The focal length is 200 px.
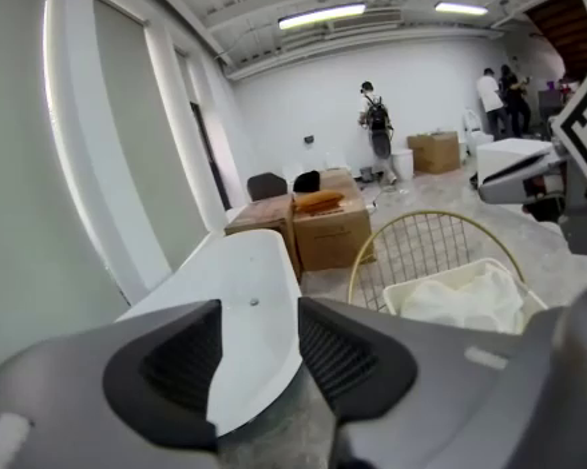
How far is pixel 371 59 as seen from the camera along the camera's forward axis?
2.879 m

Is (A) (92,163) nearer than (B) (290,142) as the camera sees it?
Yes

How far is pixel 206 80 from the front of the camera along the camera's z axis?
186.0 centimetres

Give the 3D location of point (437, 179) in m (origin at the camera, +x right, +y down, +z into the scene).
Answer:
(2.331, -0.782, 2.863)

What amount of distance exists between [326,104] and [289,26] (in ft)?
5.458

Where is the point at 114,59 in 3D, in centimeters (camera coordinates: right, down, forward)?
(-114.3, -112.9, 67.0)

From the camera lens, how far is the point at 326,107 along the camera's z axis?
329.6 cm

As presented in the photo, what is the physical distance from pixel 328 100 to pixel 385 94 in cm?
114.6

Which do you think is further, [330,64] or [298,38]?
[330,64]

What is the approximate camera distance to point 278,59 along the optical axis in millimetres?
2607

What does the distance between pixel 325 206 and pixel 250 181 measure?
847mm

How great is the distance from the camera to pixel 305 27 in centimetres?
226.9

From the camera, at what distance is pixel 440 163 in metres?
2.997

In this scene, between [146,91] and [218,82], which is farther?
[218,82]

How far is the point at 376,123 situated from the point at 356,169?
42.55 inches

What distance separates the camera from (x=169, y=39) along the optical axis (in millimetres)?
1026

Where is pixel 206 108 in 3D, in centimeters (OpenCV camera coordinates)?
(-104.2, -154.9, 200.5)

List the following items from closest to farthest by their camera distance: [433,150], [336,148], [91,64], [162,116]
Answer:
[91,64]
[162,116]
[433,150]
[336,148]

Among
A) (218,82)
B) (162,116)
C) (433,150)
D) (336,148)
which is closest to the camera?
(162,116)

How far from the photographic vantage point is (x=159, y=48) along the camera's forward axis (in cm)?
102.6

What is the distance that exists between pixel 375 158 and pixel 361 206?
108.79 inches

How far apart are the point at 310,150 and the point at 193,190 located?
270.1cm

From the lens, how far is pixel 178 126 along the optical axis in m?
1.333
